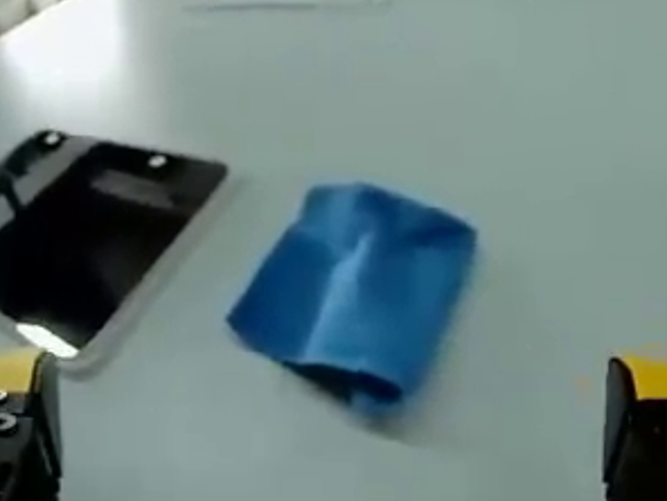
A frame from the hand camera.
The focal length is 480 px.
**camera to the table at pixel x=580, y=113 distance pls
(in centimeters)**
Depth: 30.1 cm.

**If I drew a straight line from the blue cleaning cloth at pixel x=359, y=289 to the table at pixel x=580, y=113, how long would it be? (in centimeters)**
Around 22.4 cm, point to point.

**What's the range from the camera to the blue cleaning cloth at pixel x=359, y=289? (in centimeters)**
Depth: 19.9 cm.

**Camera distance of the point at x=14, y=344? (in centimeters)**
Approximately 21.1 cm.

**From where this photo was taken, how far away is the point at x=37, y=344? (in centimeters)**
That's 20.5 cm.

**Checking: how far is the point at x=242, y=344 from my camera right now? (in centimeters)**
It's about 20.8 cm away.

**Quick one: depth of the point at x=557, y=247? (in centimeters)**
Around 22.3 cm.

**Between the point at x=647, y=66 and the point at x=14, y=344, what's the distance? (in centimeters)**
The distance is about 52.0 cm.

